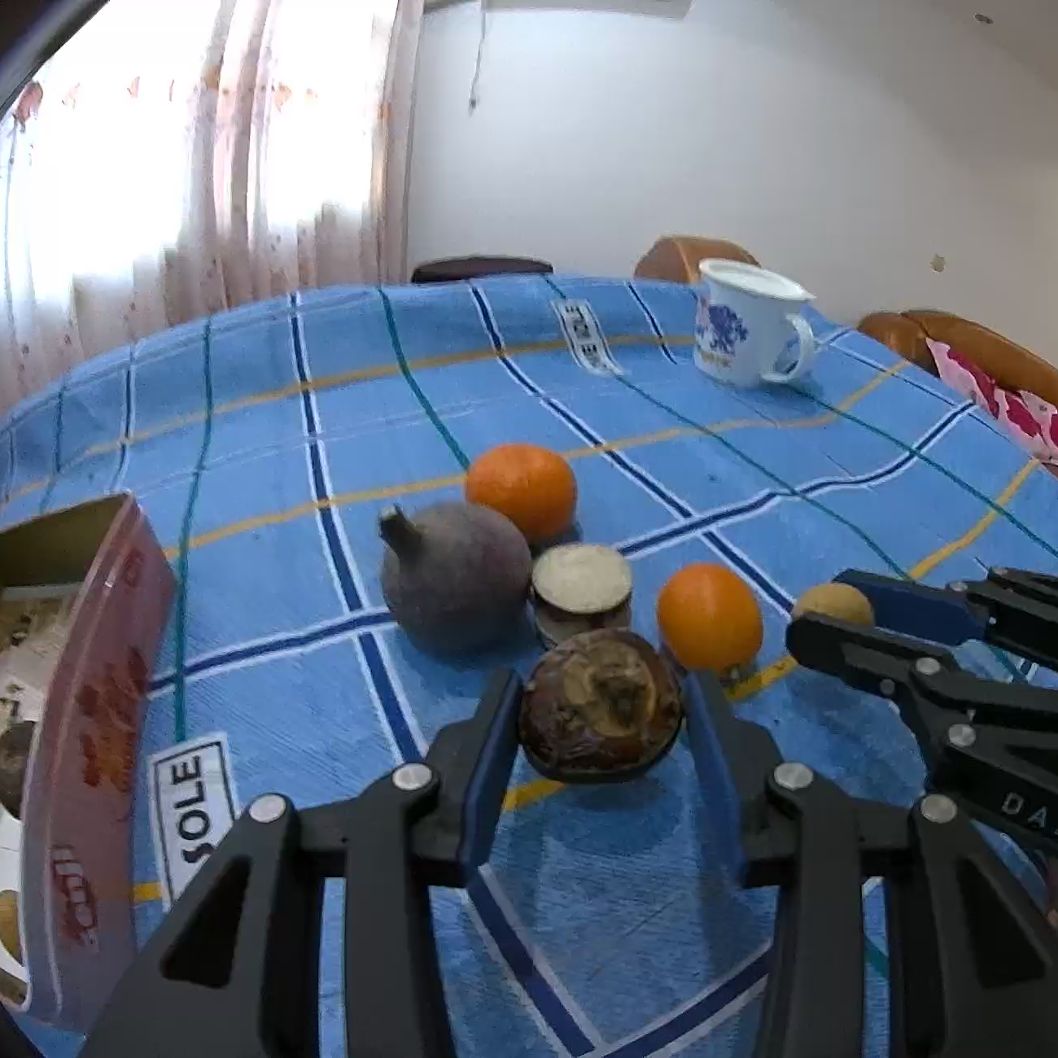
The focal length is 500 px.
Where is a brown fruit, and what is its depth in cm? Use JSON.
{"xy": [601, 703], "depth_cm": 10.5}
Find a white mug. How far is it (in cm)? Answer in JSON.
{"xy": [746, 321], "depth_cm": 36.5}
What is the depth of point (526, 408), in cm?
30.9
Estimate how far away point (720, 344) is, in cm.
39.1
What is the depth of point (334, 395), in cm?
29.9
